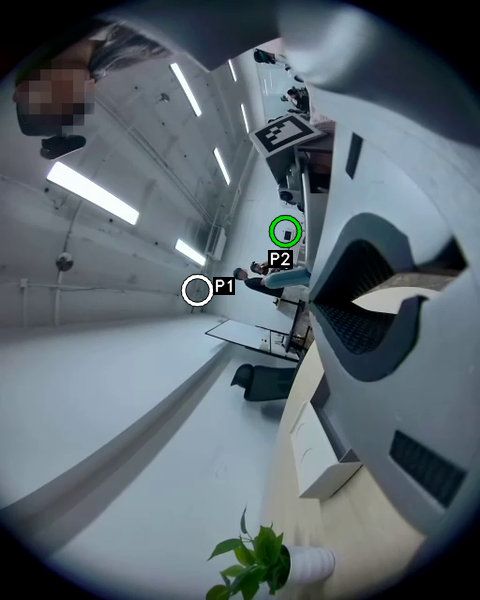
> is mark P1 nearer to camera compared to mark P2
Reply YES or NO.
NO.
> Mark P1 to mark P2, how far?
Roughly 9.6 ft.
